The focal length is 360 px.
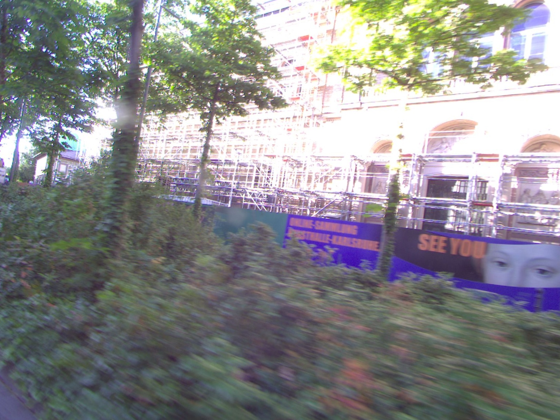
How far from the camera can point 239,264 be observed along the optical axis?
523cm

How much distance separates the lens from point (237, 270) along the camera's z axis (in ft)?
18.4

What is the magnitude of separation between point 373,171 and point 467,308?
1616 centimetres

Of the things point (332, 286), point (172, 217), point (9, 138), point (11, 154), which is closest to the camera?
point (332, 286)

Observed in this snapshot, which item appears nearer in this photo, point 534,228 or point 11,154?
point 534,228

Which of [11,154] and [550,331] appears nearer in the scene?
[550,331]

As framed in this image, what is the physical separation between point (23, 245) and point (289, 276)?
393 cm

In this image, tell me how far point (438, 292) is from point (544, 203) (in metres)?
14.3

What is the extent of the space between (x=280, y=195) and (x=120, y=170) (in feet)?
60.1

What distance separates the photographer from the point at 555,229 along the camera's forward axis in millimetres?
16248

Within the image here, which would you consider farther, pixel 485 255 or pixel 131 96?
pixel 485 255

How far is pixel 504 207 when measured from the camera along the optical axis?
1575cm

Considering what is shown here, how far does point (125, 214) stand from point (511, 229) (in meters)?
16.2

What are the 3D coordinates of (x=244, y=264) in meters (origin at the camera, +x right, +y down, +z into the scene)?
(-0.56, 0.82, 5.65)

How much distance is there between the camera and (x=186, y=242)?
7394 millimetres

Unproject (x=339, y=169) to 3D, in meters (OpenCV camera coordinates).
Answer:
(3.61, -2.36, 21.71)

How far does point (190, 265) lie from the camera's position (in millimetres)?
6147

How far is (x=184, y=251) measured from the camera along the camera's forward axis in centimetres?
731

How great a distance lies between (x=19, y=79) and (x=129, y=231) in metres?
5.23

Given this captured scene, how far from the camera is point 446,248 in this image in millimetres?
8004

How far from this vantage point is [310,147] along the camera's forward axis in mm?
20716

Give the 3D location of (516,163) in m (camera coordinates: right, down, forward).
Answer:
(10.89, -2.05, 16.57)

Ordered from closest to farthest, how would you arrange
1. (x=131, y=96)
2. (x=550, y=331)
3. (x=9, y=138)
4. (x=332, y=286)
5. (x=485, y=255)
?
1. (x=131, y=96)
2. (x=550, y=331)
3. (x=332, y=286)
4. (x=485, y=255)
5. (x=9, y=138)
